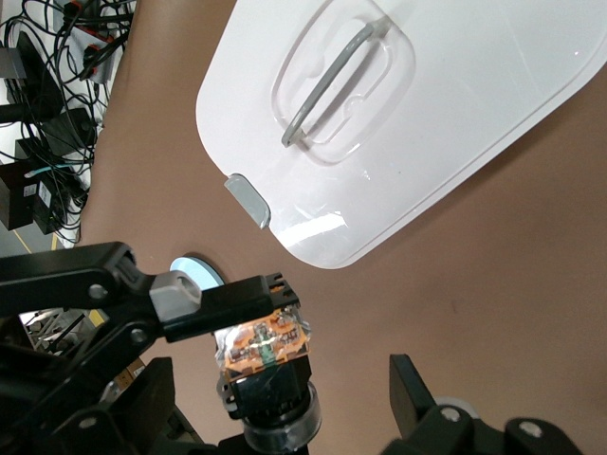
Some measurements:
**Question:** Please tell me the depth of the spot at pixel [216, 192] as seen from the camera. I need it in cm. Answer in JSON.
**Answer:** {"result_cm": 66.3}

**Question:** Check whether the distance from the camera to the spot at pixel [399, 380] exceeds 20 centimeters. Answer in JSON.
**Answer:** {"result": false}

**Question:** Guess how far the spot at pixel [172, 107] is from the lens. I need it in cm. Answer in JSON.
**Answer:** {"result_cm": 64.2}

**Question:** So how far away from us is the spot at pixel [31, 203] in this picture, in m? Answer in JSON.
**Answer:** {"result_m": 1.075}

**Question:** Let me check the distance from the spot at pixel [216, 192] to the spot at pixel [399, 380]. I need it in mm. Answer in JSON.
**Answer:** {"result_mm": 579}

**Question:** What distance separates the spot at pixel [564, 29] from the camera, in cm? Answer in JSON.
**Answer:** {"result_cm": 20.1}

